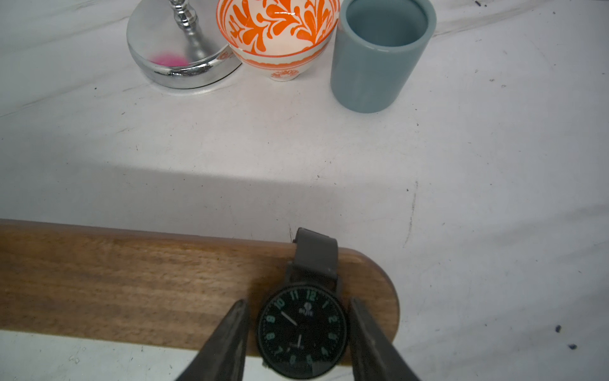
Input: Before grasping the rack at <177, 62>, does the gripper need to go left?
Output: Yes.
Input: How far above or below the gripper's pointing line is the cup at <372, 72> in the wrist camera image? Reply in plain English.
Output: On the wrist cam picture, the cup at <372, 72> is away from where the fingers aim, vertically, by 9.1 centimetres up.
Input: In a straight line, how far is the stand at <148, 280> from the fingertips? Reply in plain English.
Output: Measured at the fingertips, my distance to the stand at <148, 280> is 7.4 centimetres.
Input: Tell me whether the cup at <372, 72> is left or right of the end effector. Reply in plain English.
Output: The side of the gripper that the cup at <372, 72> is on is the right.
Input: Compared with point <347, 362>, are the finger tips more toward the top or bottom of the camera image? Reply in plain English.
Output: The finger tips are closer to the top edge than point <347, 362>.
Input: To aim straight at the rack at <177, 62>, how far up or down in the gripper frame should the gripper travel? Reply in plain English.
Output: In the tool frame, the up-or-down offset from the tool line to the rack at <177, 62> is 10.0 centimetres up.
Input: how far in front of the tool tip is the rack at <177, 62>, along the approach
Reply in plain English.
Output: Only counting the approach direction, the rack at <177, 62> is forward of the fingertip plane by 20.3 centimetres.
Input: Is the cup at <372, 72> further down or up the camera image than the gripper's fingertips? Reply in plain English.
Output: In the camera image, the cup at <372, 72> appears further up.
